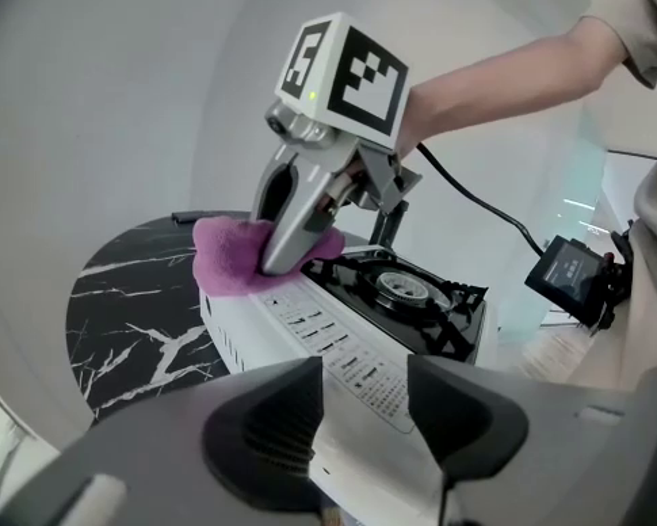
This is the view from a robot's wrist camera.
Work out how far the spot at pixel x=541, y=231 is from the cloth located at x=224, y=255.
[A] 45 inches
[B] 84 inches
B
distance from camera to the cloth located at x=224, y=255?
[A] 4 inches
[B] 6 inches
B
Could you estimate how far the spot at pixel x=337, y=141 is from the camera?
5 inches
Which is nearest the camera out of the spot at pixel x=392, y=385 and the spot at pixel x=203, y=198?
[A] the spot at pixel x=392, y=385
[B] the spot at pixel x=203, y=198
A
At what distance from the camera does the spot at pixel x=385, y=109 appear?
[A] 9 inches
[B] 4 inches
B
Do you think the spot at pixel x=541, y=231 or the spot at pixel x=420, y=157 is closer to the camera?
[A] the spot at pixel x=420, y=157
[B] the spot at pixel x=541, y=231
A
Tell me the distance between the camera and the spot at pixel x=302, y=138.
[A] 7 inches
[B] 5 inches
B
